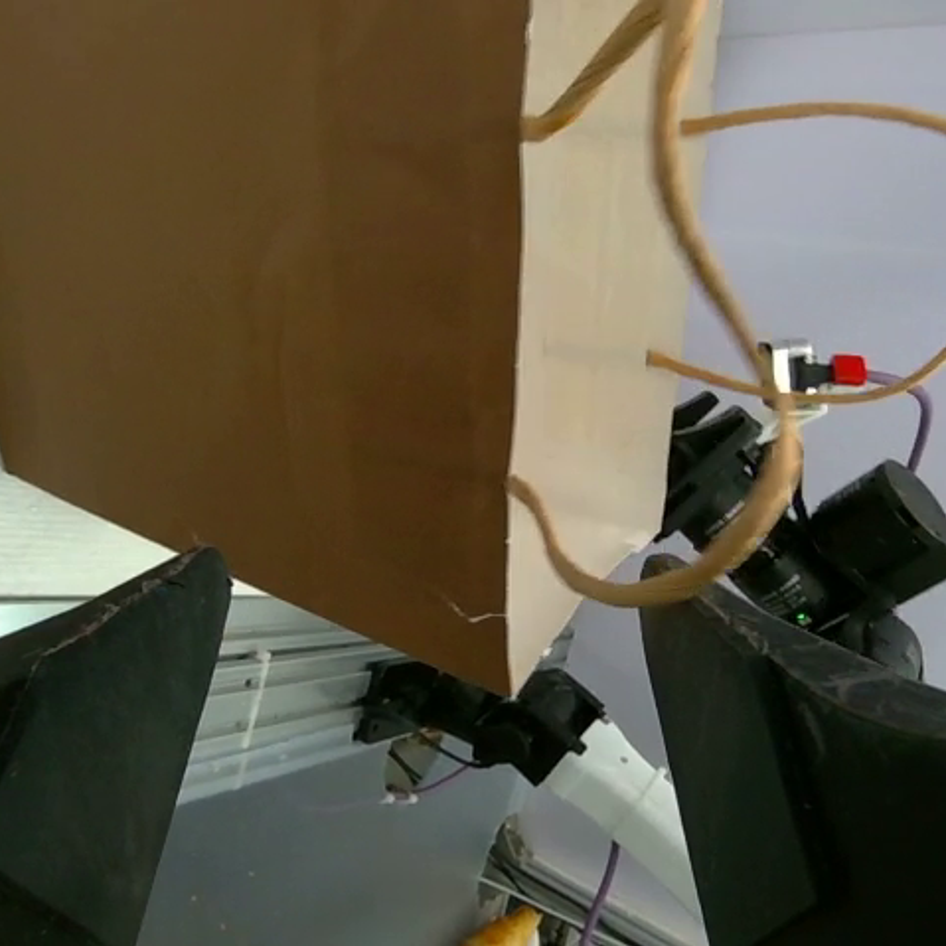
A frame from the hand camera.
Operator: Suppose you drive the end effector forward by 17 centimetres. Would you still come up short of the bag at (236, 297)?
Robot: no
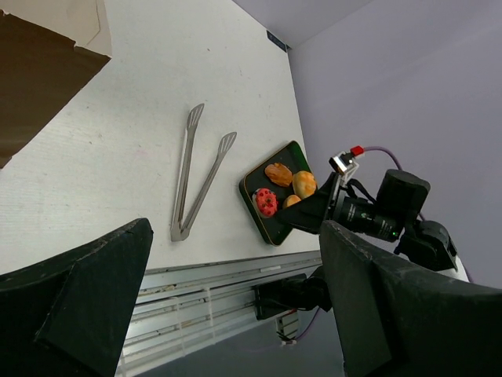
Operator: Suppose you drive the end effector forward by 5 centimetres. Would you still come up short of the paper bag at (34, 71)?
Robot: yes
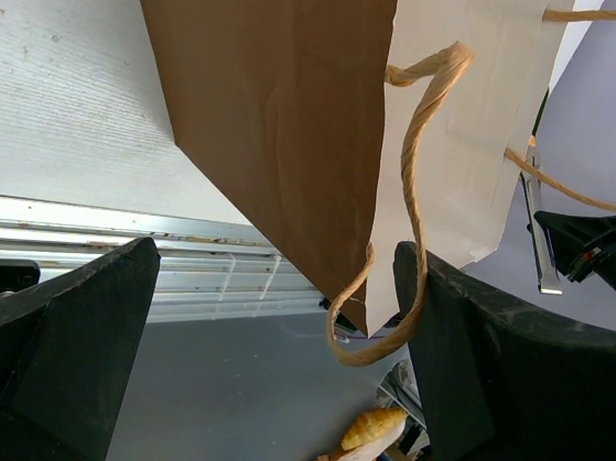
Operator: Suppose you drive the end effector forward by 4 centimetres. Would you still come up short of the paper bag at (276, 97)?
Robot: yes
